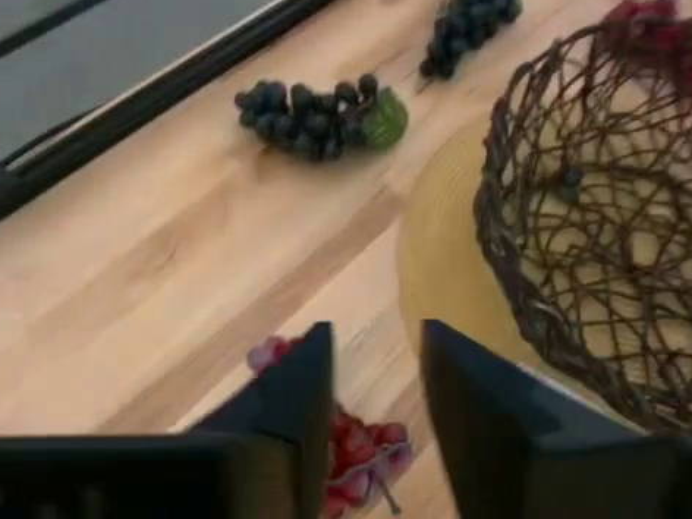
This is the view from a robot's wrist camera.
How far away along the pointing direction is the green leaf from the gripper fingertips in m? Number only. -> 0.314
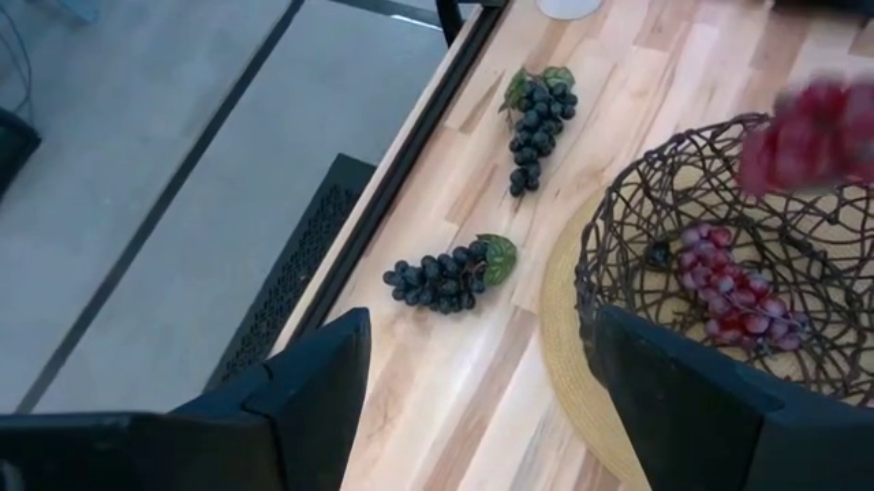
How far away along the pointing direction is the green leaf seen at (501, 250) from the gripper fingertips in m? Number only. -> 0.346
